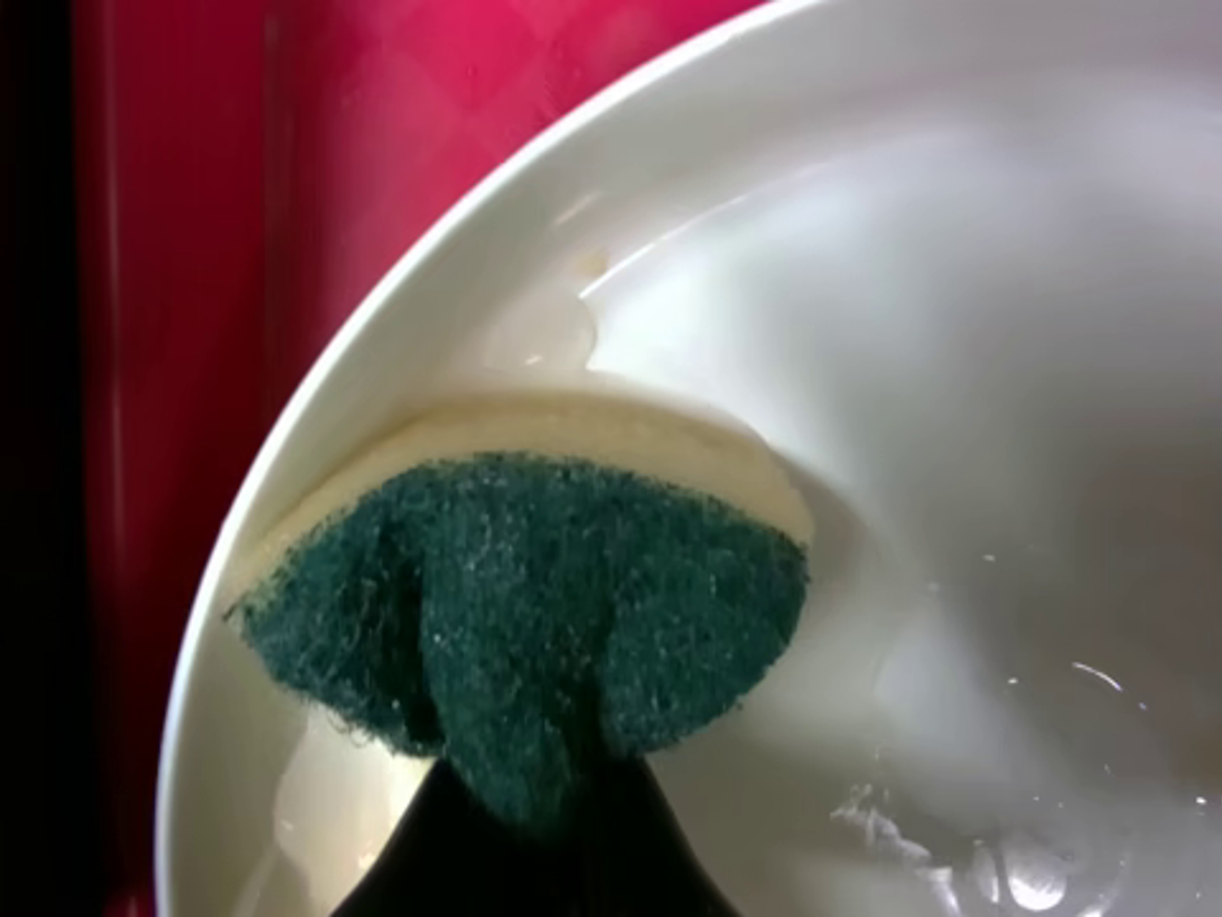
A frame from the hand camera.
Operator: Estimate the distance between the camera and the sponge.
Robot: 7.6 cm.
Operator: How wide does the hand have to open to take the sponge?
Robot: 5.1 cm.
